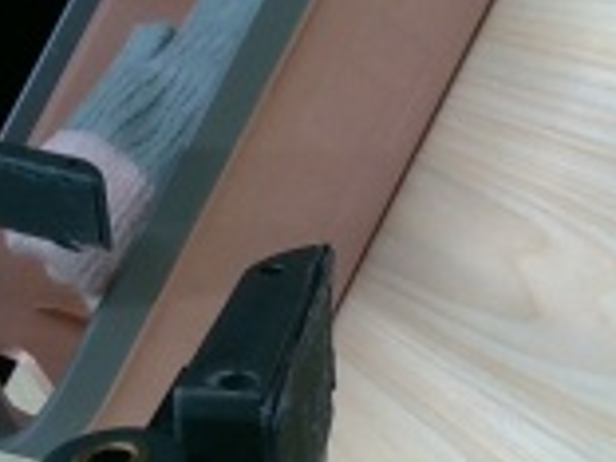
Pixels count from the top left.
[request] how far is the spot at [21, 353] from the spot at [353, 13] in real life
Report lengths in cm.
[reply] Roughly 22.8 cm in a straight line.
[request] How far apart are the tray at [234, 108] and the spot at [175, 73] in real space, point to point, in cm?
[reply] They're about 9.0 cm apart.
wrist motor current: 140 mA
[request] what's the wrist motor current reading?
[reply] it's 140 mA
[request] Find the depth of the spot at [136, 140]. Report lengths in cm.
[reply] Approximately 34.2 cm.
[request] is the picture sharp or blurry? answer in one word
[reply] blurry
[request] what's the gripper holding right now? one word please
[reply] nothing
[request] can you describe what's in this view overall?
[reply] two dark gripper fingers reach over a brownish-pink container with a grey-green rim, sitting on a pale wood-grain surface. inside the container there's a ribbed, knitted-looking grey and whitish item. the top left corner is black.
